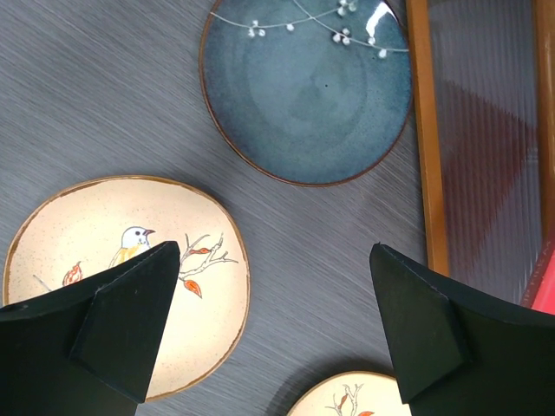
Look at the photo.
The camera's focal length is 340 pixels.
<question>Please tell me the depth of the dark plate seen at column 305, row 91 as seen from the camera. Report lengths in centimeters. A rough figure will do.</question>
<answer>33 cm.</answer>
<question>Compare the surface at column 82, row 29 with the surface at column 424, row 210: which one is closer to the camera?</question>
<answer>The surface at column 82, row 29.</answer>
<question>Distance of the surface at column 153, row 146 from camera < 40 cm? Answer yes or no.</question>
<answer>Yes.</answer>
<question>Guess how far the surface at column 116, row 86 is from the lens. Report lengths in centimeters. A rough figure will do.</question>
<answer>30 cm.</answer>
<question>Between the surface at column 467, row 210 and the surface at column 166, row 245, which is further from where the shot was taken?</question>
<answer>The surface at column 467, row 210.</answer>
<question>How far away does the surface at column 66, row 359 sit from the point where this was shot? Report lengths in centimeters. A rough figure will do.</question>
<answer>7 cm.</answer>
<question>I'm wondering how far the surface at column 166, row 245 is from the dark plate seen at column 305, row 91. Report lengths in centimeters. A rough figure will do.</question>
<answer>25 cm.</answer>
